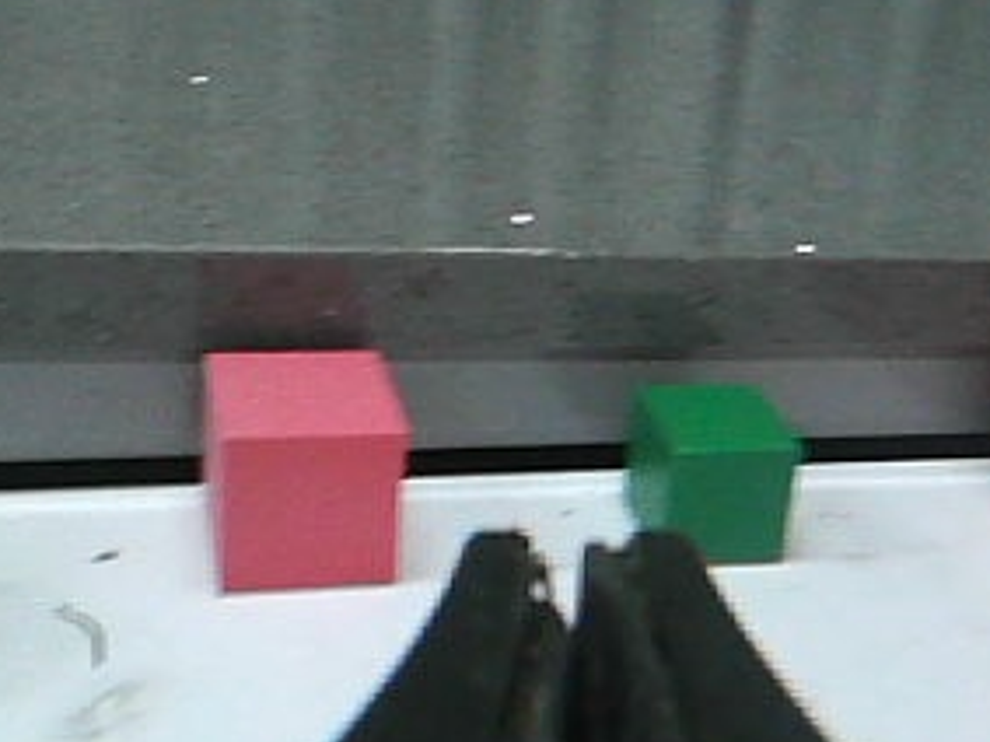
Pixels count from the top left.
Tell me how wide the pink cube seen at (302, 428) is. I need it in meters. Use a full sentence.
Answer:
The pink cube seen at (302, 428) measures 0.062 metres across.
